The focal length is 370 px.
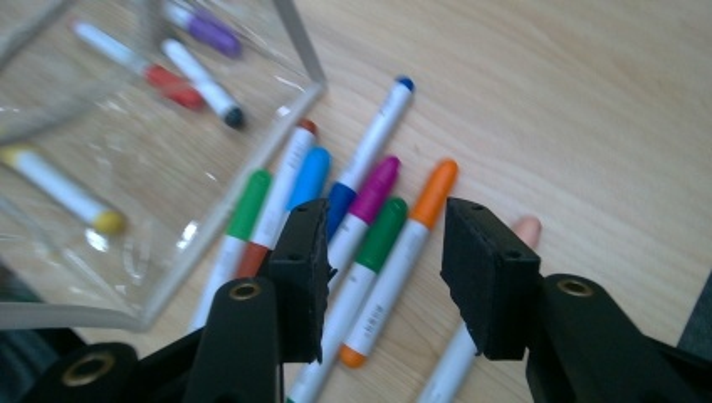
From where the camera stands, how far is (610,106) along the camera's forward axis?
24.5cm

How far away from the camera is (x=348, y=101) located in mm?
261

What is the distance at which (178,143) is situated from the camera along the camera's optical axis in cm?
25.9

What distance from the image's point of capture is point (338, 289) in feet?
0.707

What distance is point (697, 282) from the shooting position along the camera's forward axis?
208mm

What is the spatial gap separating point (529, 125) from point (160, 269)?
10.27 inches

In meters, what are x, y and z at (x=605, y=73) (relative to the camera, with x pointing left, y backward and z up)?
(-0.175, -0.254, 0.090)

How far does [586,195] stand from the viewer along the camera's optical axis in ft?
0.749

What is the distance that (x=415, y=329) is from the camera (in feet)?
0.694

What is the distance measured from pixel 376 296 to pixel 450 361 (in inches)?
2.04

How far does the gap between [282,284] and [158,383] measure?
2.6 centimetres

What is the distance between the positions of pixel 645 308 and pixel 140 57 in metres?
0.384

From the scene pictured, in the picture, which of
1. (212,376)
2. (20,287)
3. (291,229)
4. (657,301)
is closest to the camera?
(212,376)

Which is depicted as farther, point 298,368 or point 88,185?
point 88,185

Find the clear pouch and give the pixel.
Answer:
[168,168]

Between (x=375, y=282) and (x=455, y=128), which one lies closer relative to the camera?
(x=375, y=282)

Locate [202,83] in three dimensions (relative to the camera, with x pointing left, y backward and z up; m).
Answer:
(0.109, -0.260, 0.084)

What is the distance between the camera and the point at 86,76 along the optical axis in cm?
28.3

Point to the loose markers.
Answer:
(370, 244)
